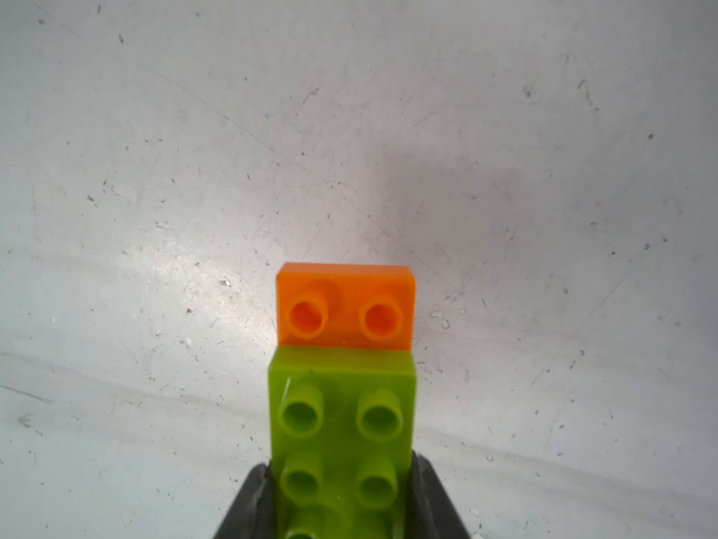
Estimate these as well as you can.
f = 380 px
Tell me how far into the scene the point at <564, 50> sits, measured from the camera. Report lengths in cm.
12.4 cm
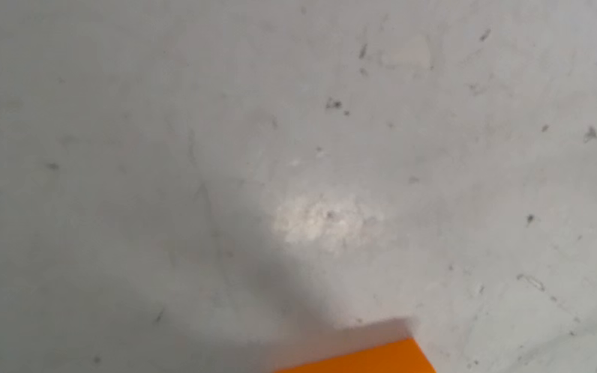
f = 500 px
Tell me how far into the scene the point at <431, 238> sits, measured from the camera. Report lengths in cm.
9.6 cm
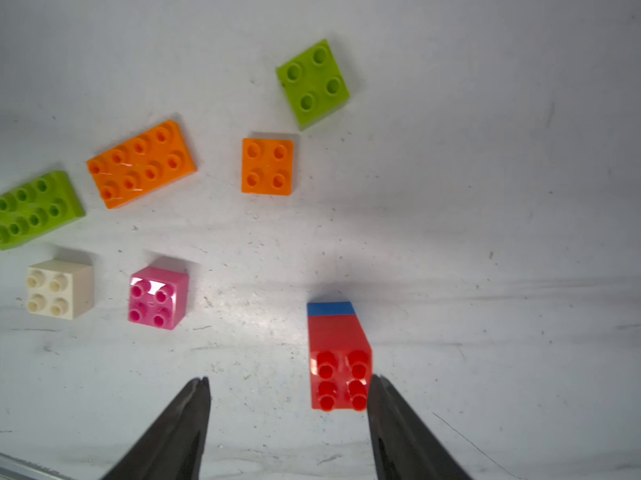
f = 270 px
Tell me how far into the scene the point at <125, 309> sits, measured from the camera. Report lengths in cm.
18.3 cm
